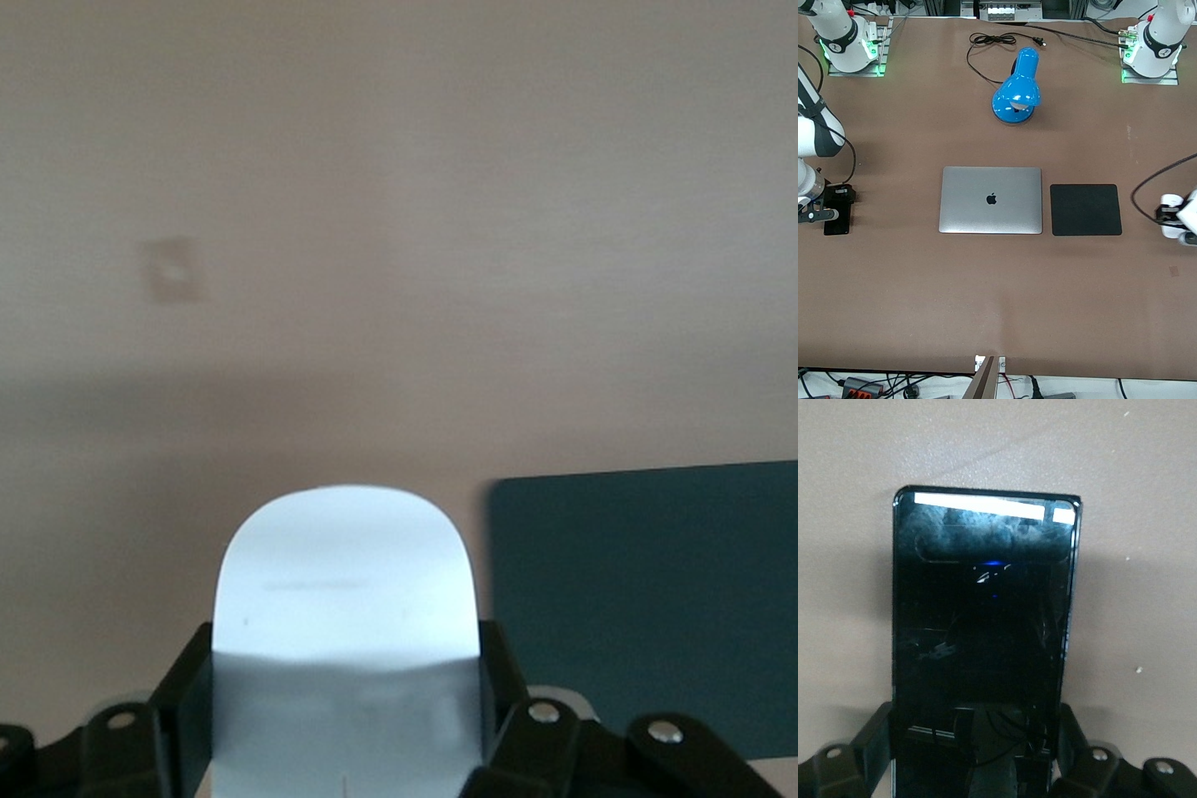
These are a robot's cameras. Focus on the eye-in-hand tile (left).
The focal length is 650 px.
In this picture, how far from the camera is the mouse located at x=348, y=563? In meters, please. Leave out the unit. Answer: 0.144
What's the z-distance of the spot at pixel x=730, y=239 from the camera? In meters, please. Leave out the unit. Answer: 0.299
Please report the distance between the lens and the spot at pixel x=49, y=269. In meters, please. Leave out the unit. Answer: 0.286
